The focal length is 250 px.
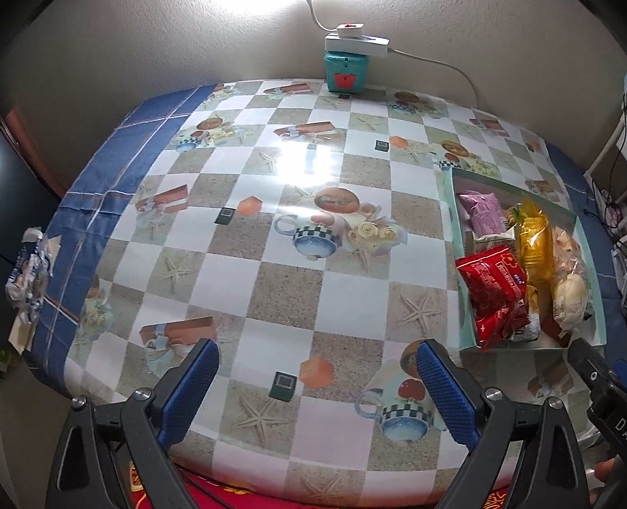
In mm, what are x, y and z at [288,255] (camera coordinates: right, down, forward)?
(-26, 1, 266)

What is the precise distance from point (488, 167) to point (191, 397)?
47.3cm

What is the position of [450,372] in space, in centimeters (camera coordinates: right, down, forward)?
(5.2, 4.4, 7.9)

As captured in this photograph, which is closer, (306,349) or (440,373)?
(440,373)

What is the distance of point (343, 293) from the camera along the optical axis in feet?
0.802

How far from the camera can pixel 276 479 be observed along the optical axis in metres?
0.154

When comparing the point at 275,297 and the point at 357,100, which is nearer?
the point at 275,297

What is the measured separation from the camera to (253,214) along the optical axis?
0.292m

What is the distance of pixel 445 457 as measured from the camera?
0.154 m

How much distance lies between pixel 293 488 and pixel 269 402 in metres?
0.087

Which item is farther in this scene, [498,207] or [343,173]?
[343,173]

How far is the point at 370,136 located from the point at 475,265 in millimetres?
261

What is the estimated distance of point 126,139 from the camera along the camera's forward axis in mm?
421

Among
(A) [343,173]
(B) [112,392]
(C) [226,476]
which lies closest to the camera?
(C) [226,476]

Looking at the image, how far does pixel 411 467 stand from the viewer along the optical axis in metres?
0.154

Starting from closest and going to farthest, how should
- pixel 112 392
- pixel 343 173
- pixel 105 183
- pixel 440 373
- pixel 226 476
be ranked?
pixel 440 373
pixel 226 476
pixel 112 392
pixel 343 173
pixel 105 183

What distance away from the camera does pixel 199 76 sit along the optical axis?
478mm

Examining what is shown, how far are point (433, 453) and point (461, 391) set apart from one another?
171 millimetres

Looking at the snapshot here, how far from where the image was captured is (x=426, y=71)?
1.319 ft

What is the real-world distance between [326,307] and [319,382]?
0.235ft

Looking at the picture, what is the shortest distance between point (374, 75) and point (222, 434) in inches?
25.71

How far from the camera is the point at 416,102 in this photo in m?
0.426

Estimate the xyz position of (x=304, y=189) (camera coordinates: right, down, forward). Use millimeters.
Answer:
(-11, -81, 309)
